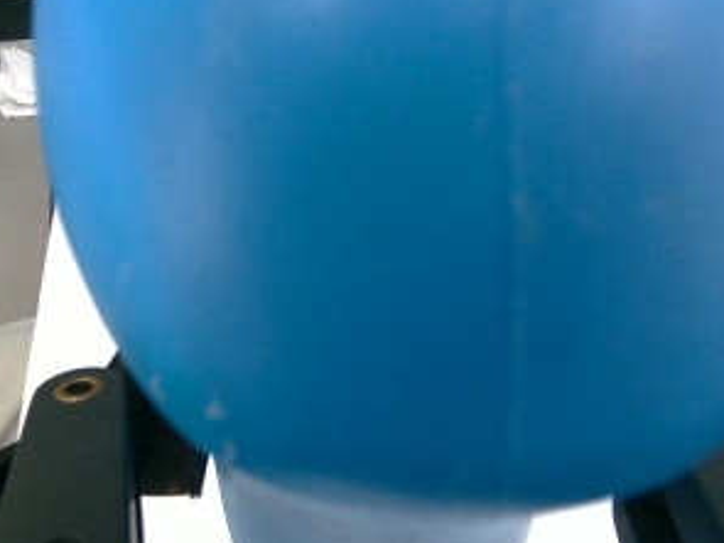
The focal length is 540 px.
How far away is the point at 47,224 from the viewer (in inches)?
49.69

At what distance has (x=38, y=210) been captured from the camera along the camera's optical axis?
129.9cm

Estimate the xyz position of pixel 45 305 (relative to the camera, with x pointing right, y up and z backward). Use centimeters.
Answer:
(-18.5, -2.0, -29.4)

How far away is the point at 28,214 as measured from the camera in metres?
1.29

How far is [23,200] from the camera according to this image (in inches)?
52.22

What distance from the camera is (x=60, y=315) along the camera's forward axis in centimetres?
29.0

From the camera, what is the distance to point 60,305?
0.29 metres

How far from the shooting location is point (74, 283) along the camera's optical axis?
30.7 centimetres

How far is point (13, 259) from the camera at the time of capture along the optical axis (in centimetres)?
117.8

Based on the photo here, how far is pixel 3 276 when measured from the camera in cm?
114.1
